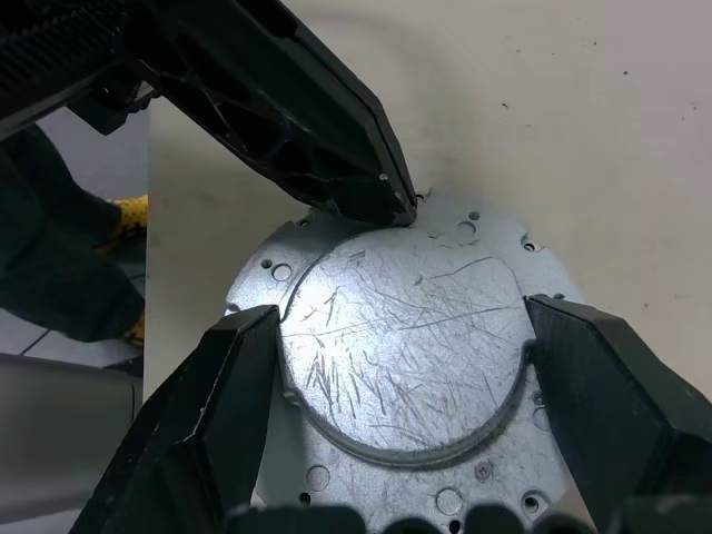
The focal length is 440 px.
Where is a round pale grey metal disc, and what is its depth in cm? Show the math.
Pixel: (406, 327)
Edge pixels: (281, 329), (520, 362)
Size in the image = √((520 − 281)² + (362 − 329)²) = 241 px
Actual size ≈ 5.2 cm
Distance from the camera = focal length × actual size ÷ size in the image = 440 × 5.2 ÷ 241 = 9.5 cm
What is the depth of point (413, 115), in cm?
17.5
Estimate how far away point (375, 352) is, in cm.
9.5
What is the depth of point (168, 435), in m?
0.060
